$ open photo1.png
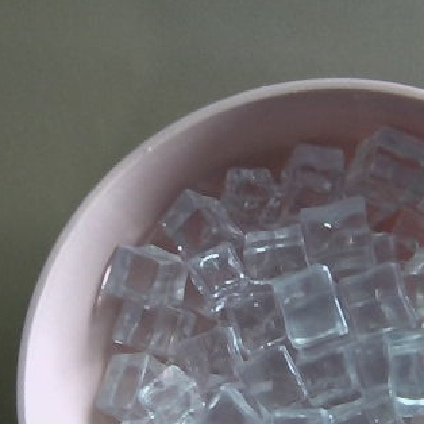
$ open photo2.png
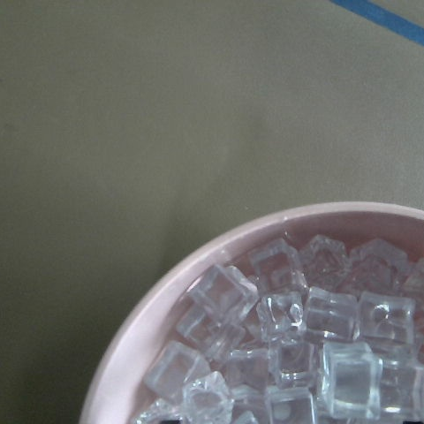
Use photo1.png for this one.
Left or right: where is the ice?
Right.
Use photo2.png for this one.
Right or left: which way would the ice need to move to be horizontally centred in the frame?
Left.
